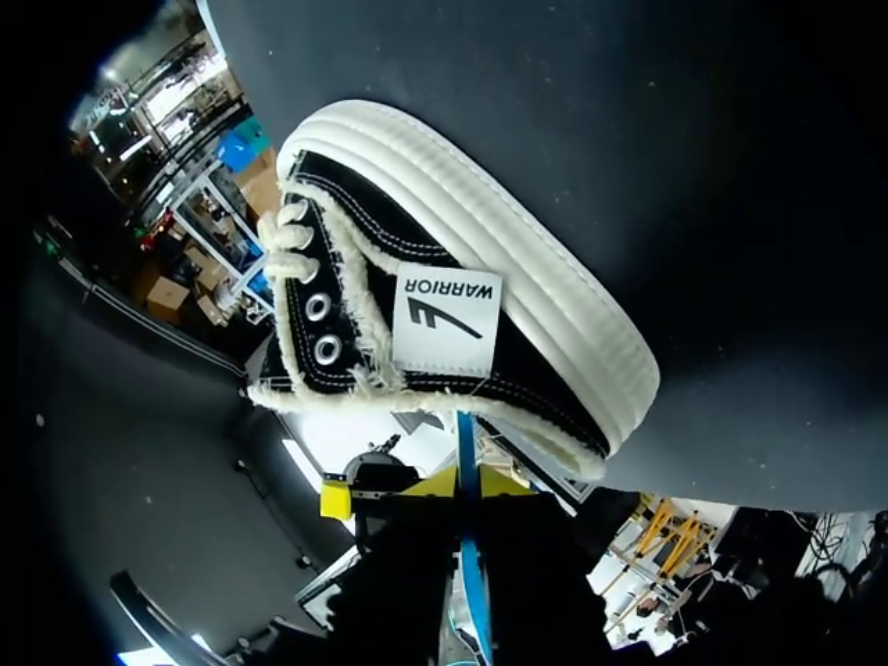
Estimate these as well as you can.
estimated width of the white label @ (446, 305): 3.4 centimeters
